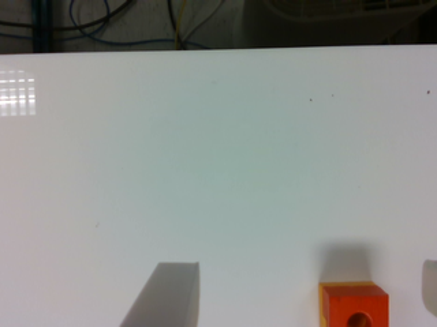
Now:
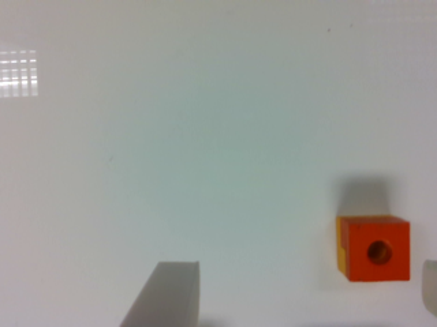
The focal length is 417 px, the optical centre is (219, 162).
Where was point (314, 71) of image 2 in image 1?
[298, 140]
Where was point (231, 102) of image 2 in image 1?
[217, 169]
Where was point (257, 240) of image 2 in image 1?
[241, 304]
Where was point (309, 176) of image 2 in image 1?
[292, 242]
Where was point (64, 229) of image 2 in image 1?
[51, 291]
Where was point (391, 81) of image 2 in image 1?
[372, 151]
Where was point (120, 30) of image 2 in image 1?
[110, 98]
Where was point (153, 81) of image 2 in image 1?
[141, 147]
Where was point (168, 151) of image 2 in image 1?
[155, 216]
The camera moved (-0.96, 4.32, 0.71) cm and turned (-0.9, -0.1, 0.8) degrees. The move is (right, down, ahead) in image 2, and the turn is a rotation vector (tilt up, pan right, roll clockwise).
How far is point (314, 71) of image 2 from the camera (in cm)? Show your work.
Same point in image 1: (298, 140)
Lens distortion: small
With the camera's turn undone = (298, 140) rotated by (0.9, 0.1, -0.8) degrees = (298, 132)
Parallax in y = 132 - 71 = 61 px
Pixels from centre = 132 - 162 = -30 px
Depth = (focal length × move down - pixels from centre × move ahead) / parallax = (417 × 4.32 - (-30) × 0.71) / 61 = (1801.44 - (-21.3)) / 61 = 1822.74 / 61 = 29.9 cm
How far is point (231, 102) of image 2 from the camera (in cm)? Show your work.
Same point in image 1: (217, 169)
Lens distortion: small
With the camera's turn undone = (217, 169) rotated by (0.9, 0.1, -0.8) degrees = (218, 162)
Parallax in y = 162 - 102 = 60 px
Pixels from centre = 162 - 162 = 0 px
Depth = (focal length × move down - pixels from centre × move ahead) / parallax = (417 × 4.32 - 0 × 0.71) / 60 = (1801.44 - 0) / 60 = 1801.44 / 60 = 30.0 cm
